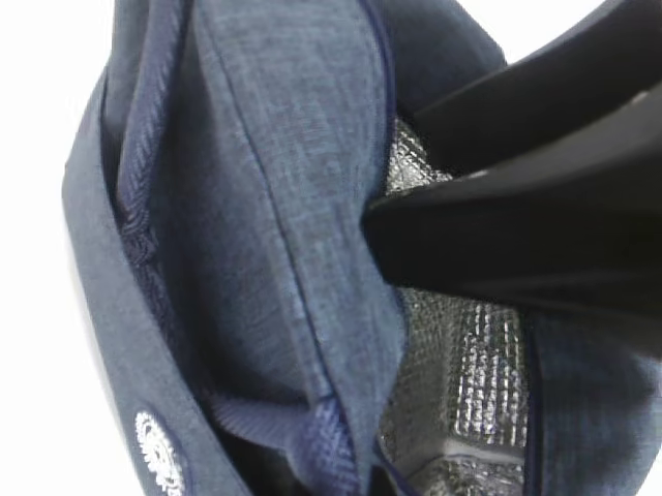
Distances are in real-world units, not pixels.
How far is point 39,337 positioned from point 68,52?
177 millimetres

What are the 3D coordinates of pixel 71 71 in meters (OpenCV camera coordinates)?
(-0.160, -0.099, 0.318)

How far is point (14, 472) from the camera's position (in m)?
0.241

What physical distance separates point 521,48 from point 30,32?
388mm

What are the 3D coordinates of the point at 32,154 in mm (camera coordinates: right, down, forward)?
(-171, -44, 294)

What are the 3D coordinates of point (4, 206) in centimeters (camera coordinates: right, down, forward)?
(-17.8, -1.4, 28.0)

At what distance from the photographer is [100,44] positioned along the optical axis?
13.00 inches

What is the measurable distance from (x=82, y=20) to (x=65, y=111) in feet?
0.224

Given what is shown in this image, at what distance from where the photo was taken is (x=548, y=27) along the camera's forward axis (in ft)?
1.587

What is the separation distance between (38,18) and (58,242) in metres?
0.150

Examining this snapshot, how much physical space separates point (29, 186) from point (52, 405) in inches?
4.73

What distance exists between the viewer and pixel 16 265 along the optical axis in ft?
0.891

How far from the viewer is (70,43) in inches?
12.76

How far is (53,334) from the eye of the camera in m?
0.266

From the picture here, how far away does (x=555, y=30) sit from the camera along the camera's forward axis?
48.5cm

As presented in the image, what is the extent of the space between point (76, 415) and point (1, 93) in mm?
190

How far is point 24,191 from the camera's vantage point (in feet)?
0.937

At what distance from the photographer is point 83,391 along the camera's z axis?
262 millimetres
